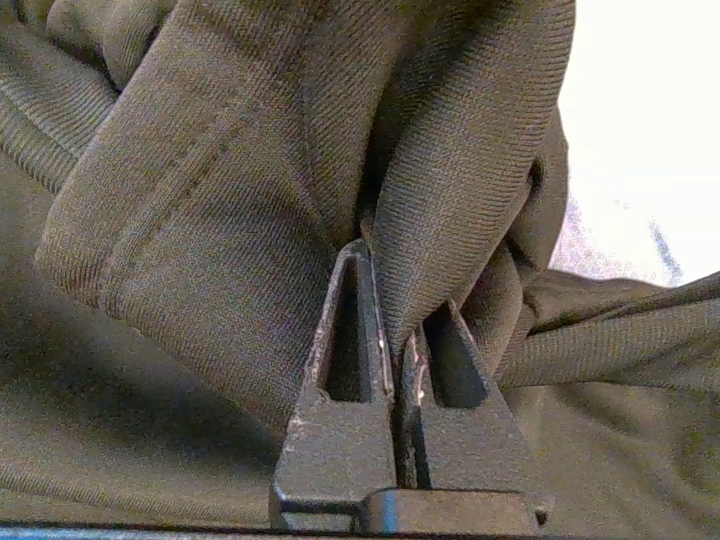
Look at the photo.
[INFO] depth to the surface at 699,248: 29.2 centimeters.
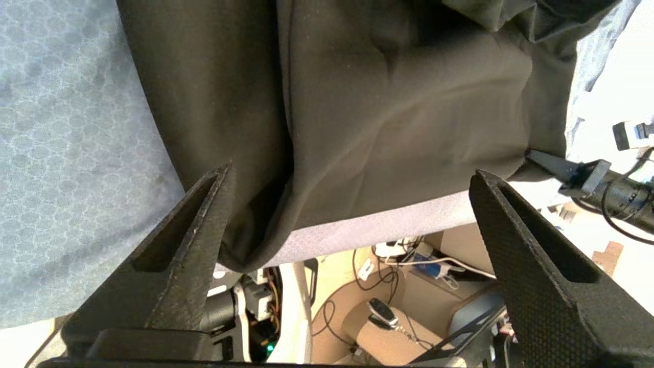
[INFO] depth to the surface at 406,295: 148.3 centimeters.
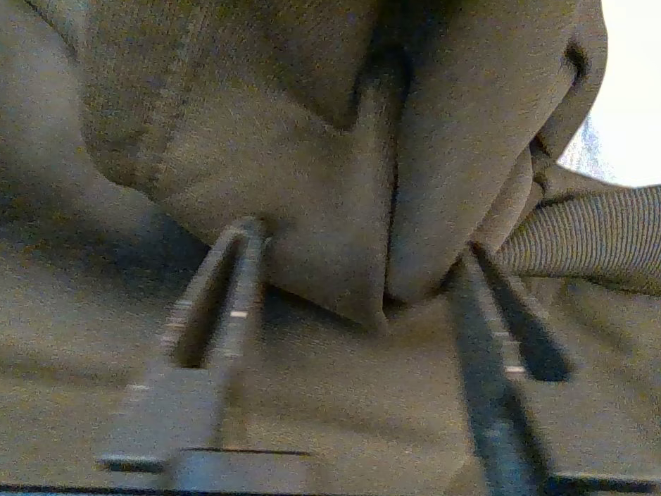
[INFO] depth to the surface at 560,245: 18.9 centimeters.
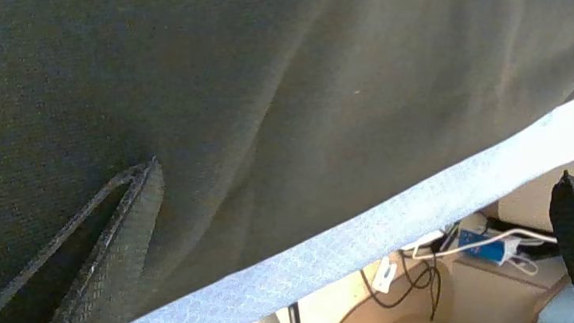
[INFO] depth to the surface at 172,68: 13.2 centimeters.
